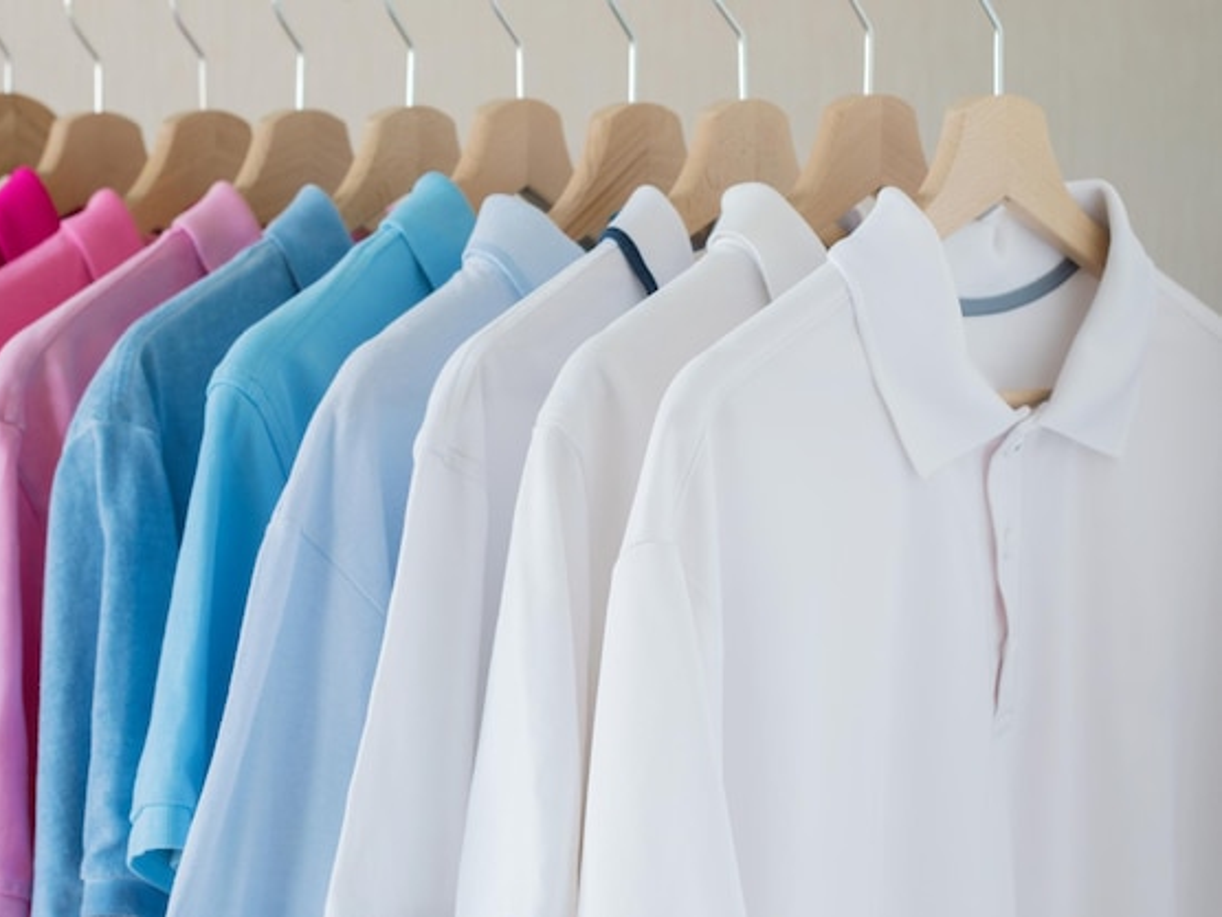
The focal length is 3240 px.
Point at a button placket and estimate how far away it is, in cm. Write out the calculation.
Pixel: (1007, 557)
Edge pixels: (1005, 717), (1014, 427)
Span in the image = √((1014 − 1005)² + (717 − 427)²) = 290 px
True span ≈ 15.8 cm
Distance = focal length × true span ÷ span in the image = 3240 × 15.8 ÷ 290 = 176.5 cm
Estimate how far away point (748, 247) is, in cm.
181.1
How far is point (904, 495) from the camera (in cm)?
175.3
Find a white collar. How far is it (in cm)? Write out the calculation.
Pixel: (941, 357)
Edge pixels: (856, 313), (1141, 363)
Span in the image = √((1141 − 856)² + (363 − 313)²) = 289 px
True span ≈ 15.7 cm
Distance = focal length × true span ÷ span in the image = 3240 × 15.7 ÷ 289 = 176.0 cm
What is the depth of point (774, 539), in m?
1.703
